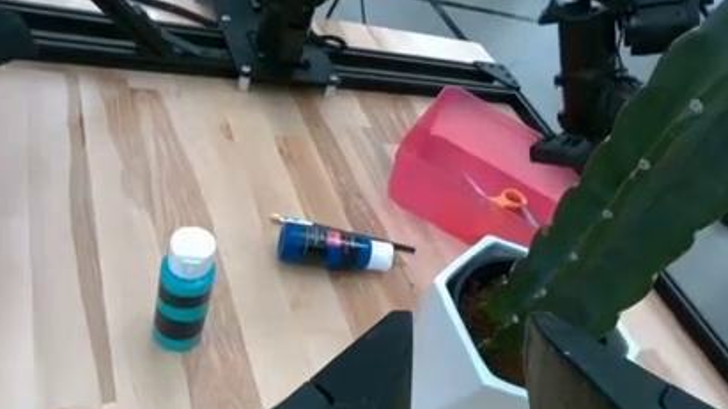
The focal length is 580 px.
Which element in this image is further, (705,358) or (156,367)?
(705,358)

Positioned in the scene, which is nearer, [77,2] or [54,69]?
[54,69]

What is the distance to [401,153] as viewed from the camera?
59.2 cm

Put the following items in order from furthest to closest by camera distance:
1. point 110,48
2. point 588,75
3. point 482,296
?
point 110,48
point 588,75
point 482,296

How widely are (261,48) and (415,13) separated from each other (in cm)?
278.3

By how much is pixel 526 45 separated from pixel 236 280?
337.8 cm

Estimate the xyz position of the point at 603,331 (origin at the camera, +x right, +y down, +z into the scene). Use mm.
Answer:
(137, 73, 314)

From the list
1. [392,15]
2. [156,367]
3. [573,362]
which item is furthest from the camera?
[392,15]

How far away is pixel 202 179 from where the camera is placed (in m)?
0.55

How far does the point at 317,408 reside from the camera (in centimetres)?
6.7

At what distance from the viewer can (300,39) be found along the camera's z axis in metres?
0.68

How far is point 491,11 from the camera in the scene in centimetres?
361.8

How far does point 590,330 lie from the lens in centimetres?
31.4

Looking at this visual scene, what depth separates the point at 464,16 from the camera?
11.403ft

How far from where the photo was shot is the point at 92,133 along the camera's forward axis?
554 mm

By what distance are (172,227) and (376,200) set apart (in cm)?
20.8

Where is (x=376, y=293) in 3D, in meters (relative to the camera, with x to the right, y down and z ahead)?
(0.012, 0.080, 0.518)

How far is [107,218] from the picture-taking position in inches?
19.17

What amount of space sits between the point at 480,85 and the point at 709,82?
2.105ft

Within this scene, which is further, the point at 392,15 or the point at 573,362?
the point at 392,15

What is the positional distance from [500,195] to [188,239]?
0.41 metres

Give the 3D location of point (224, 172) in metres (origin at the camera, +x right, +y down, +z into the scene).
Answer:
(-0.132, -0.030, 0.569)

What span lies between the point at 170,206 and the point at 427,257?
0.24m
